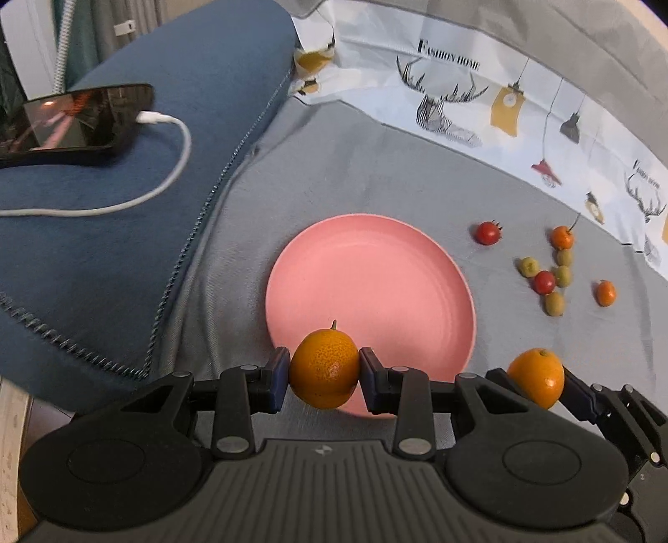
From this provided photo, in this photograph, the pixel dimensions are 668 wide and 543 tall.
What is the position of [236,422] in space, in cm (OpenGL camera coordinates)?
(-2.2, -3.5, -6.9)

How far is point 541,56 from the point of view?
1.188ft

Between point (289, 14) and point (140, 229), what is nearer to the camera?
point (140, 229)

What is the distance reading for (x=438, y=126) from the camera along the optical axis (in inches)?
17.85

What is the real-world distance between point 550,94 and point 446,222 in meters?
0.427

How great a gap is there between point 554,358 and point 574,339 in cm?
26.2

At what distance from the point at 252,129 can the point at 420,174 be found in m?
0.229

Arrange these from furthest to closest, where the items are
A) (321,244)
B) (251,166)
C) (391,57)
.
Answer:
(391,57), (251,166), (321,244)

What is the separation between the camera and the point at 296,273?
0.284 meters

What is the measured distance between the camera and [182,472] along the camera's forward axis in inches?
1.87

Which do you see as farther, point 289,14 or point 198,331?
point 289,14

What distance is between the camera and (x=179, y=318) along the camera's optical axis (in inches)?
9.43

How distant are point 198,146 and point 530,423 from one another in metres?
0.280

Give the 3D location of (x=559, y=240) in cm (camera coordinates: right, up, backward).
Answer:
(34.5, 5.7, -36.2)

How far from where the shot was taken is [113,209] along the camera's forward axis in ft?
0.479

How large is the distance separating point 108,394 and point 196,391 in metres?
0.126

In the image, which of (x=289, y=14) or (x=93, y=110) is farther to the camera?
(x=289, y=14)

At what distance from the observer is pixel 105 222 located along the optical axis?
0.504 feet

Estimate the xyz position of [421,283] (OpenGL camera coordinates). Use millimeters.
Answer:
(96, -4, -304)

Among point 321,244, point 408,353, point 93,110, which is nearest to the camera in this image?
point 93,110

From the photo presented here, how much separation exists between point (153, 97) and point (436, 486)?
256 millimetres

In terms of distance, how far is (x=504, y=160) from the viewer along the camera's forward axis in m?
0.442

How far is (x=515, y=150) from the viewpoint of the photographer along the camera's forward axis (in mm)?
459
